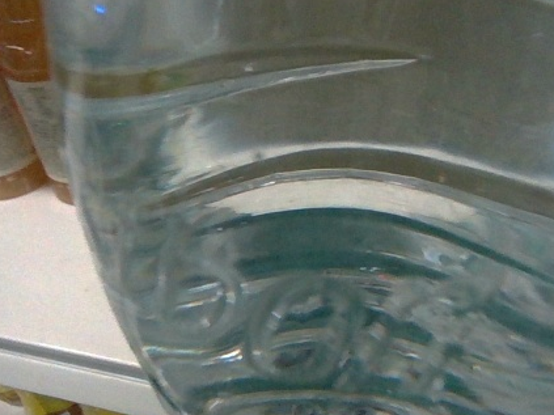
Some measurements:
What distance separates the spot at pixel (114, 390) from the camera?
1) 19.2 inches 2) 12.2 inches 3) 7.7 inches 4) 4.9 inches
2) 12.2 inches
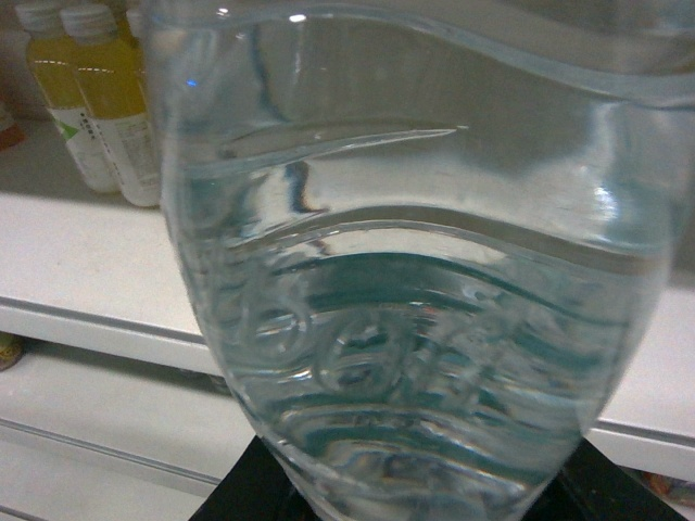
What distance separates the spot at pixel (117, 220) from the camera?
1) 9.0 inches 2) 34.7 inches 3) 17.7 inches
3) 17.7 inches
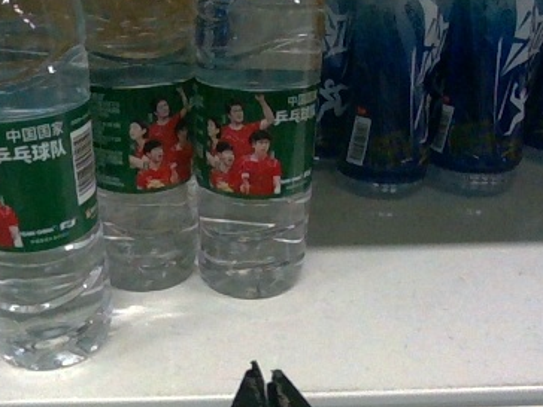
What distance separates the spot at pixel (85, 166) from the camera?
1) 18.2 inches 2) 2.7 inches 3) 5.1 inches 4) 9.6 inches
4) 9.6 inches
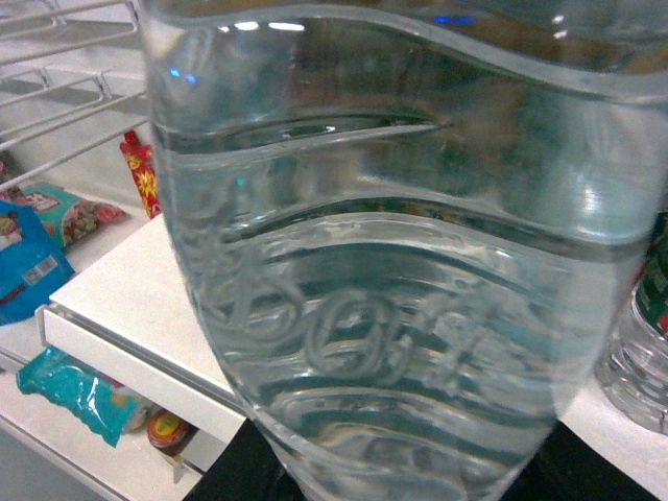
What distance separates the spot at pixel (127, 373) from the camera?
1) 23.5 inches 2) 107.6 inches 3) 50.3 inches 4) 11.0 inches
4) 11.0 inches
